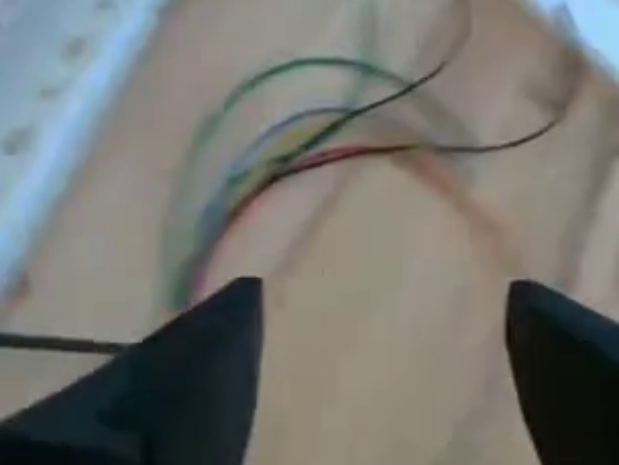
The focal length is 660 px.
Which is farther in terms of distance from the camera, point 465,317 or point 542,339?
point 465,317

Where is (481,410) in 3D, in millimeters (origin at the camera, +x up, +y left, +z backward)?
(-87, -85, -328)

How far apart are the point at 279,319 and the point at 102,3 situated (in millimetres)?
174

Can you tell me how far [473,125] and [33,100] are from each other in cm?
22.8

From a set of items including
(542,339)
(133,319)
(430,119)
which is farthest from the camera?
(430,119)

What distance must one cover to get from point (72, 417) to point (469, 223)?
0.306m

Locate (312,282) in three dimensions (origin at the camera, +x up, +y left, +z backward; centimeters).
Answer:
(-2.3, -0.2, -31.8)

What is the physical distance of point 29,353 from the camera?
27.4 cm

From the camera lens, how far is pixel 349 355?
0.314 m

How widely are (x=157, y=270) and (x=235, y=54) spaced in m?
0.118

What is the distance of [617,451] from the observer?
76 millimetres

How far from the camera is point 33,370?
27.4 centimetres

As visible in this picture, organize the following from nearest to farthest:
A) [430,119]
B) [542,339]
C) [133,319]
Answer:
1. [542,339]
2. [133,319]
3. [430,119]

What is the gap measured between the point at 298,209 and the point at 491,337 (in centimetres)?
11.8

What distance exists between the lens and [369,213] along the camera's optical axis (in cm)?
33.5

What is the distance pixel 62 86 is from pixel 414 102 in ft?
0.596

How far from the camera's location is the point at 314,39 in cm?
35.0

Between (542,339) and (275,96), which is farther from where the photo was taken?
(275,96)

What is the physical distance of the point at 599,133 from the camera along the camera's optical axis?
0.383 m

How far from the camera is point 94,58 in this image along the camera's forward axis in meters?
0.307

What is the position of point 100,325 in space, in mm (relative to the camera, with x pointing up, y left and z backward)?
(-39, 89, -285)

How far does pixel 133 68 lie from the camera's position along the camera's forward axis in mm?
317
